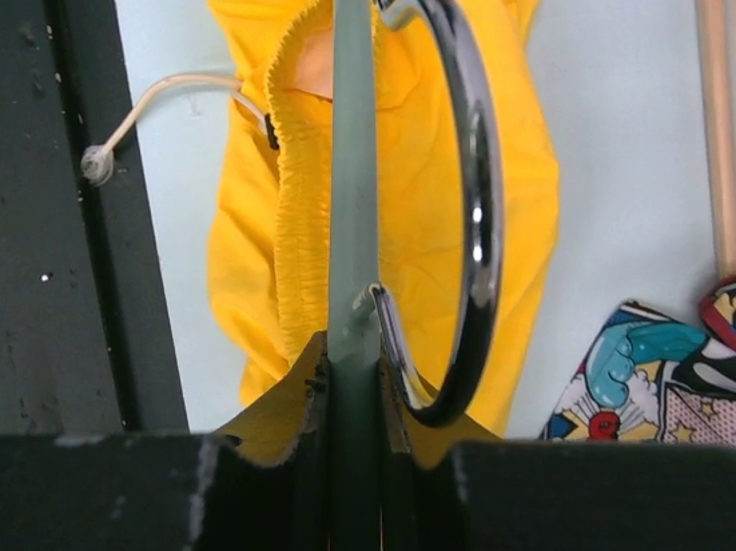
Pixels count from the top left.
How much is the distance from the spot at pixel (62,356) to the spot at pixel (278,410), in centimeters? 31.7 cm.
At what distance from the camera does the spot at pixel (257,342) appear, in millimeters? 330 mm.
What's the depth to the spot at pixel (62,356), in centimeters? 34.2 cm.
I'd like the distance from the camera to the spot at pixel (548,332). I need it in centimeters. 40.6 cm.
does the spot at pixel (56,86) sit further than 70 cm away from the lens Nope.
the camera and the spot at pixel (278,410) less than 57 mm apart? Nope.
